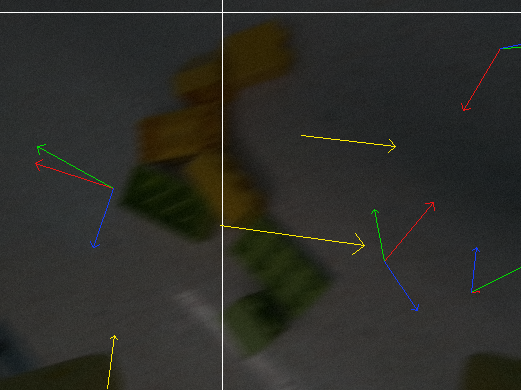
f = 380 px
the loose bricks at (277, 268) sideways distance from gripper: Left: 0.2in
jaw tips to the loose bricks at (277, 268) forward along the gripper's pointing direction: 5.2in
